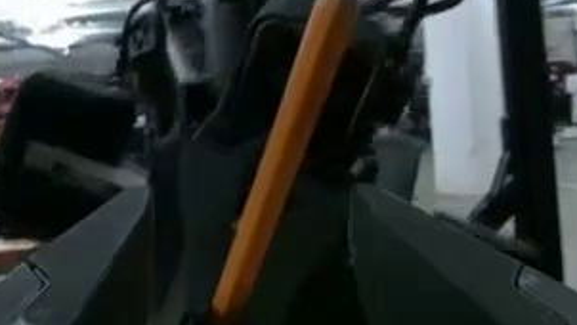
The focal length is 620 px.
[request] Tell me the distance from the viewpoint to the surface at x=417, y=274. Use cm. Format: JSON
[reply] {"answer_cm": 8.3}
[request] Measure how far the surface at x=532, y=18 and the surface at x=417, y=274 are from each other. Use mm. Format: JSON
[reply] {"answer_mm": 608}
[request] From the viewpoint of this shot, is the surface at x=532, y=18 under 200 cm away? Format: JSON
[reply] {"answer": true}
